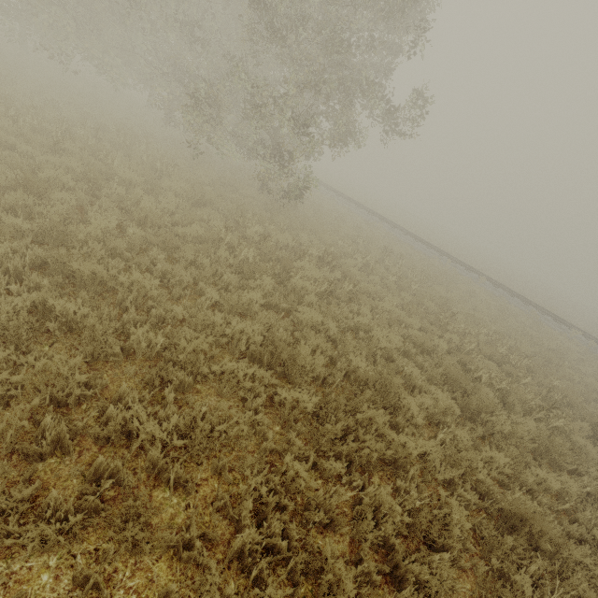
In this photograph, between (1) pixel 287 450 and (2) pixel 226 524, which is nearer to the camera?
(2) pixel 226 524

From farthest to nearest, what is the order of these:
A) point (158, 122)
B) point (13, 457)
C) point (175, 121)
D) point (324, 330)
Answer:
point (158, 122) → point (175, 121) → point (324, 330) → point (13, 457)

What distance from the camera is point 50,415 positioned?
293 centimetres

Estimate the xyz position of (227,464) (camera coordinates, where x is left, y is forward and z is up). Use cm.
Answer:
(89, 371, -206)

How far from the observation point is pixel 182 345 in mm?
4211

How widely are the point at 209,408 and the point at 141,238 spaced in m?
4.44

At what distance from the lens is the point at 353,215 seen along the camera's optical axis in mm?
22375

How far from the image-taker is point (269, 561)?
285 cm

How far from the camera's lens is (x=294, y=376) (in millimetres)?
5270

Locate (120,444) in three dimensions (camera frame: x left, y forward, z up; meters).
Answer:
(2.02, 3.38, -1.64)

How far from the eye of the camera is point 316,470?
13.4 ft

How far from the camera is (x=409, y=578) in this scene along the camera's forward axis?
330cm

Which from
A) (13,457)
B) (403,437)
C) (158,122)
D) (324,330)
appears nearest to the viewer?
(13,457)

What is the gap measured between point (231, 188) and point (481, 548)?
13.8 meters

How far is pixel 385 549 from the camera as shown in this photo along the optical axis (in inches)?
145

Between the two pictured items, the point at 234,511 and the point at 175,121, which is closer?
the point at 234,511

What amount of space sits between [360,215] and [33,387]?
2271cm

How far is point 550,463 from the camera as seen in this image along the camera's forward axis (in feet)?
22.5

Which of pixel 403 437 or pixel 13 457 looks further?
pixel 403 437

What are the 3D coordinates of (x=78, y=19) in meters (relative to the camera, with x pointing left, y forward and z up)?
(9.76, 13.27, 12.42)

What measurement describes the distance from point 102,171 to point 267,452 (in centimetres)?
906

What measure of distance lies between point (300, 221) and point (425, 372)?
910 cm

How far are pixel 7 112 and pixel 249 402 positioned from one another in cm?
1140
